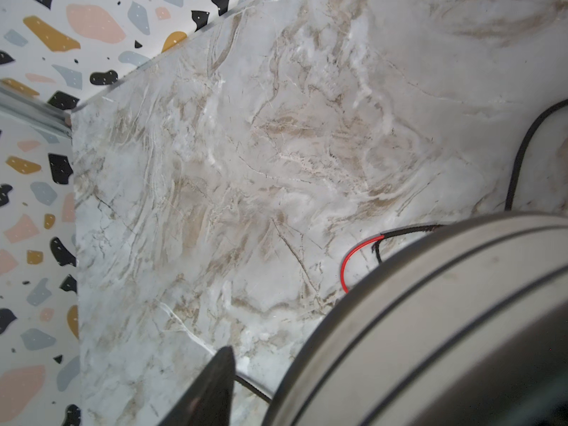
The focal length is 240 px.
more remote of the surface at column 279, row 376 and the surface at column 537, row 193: The surface at column 279, row 376
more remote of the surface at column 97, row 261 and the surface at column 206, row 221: The surface at column 97, row 261
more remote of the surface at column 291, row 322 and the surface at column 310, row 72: The surface at column 310, row 72
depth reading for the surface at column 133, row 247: 348 mm
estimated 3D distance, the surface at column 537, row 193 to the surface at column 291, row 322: 245 mm
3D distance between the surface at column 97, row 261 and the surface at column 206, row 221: 193 mm
